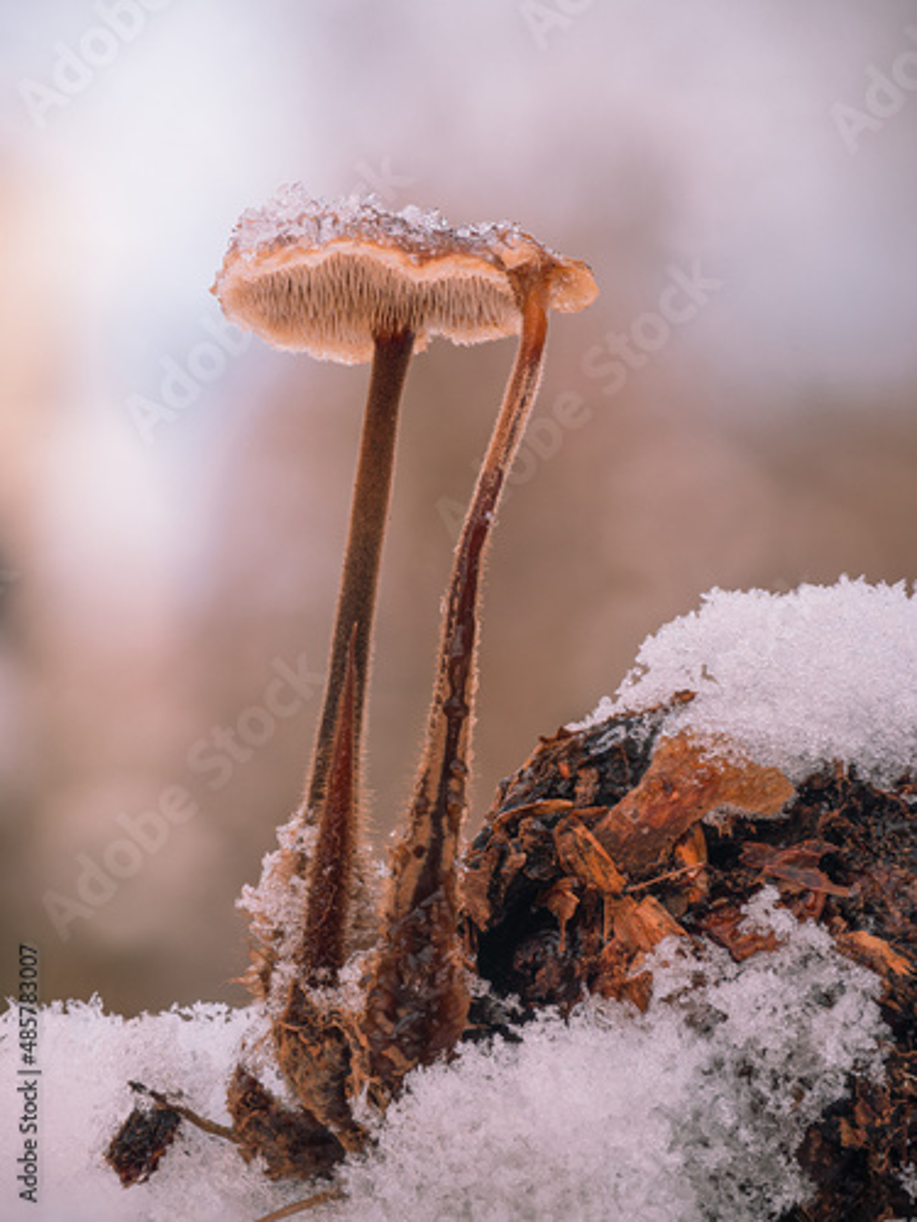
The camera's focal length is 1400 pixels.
Prompt: Longest side of the mushroom at x=436, y=807 — how long?
A: 4.3cm
B: 7.7cm
Response: A: 4.3cm

Prompt: How long is the mushroom cap at x=385, y=274 at its longest point?
A: 3.5cm
B: 5.2cm
C: 7.7cm
D: 2.4cm
Response: D: 2.4cm

Prompt: In this picture, how far from the camera is the mushroom at x=436, y=807?
A: 6.9cm
B: 9.9cm
Response: A: 6.9cm

Prompt: depth of the mushroom cap at x=385, y=274
A: 32.8cm
B: 62.8cm
C: 17.1cm
D: 8.9cm
Response: D: 8.9cm

